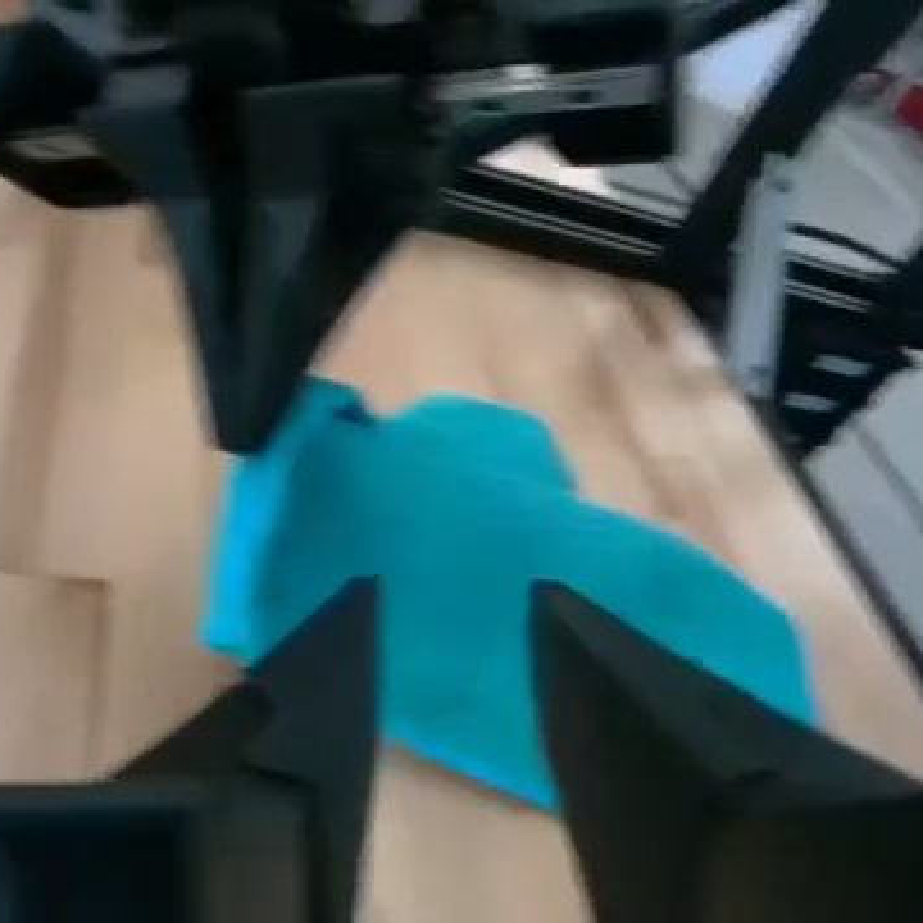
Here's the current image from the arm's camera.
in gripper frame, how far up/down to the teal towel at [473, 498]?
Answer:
down 63 millimeters
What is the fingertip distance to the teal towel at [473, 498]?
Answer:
approximately 208 millimeters
